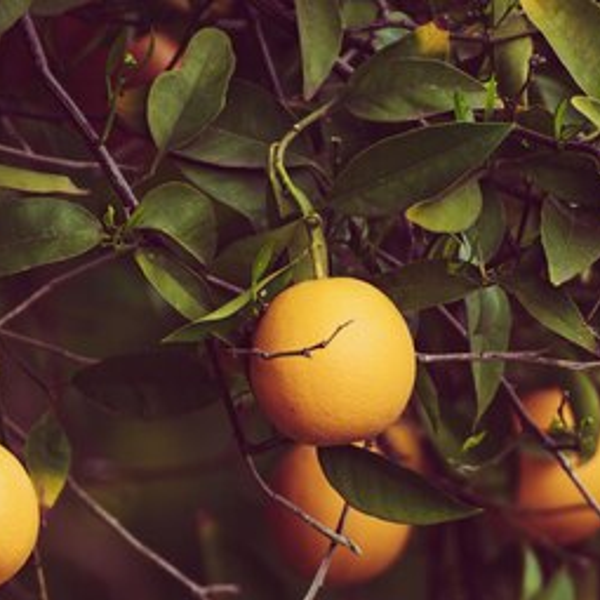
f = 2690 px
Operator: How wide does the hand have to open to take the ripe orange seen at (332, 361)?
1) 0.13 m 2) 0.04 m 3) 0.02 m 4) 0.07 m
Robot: 4)
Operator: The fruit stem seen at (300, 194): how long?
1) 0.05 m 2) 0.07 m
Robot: 2)
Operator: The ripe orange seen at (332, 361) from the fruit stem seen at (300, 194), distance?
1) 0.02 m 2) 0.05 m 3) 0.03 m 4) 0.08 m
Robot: 4)
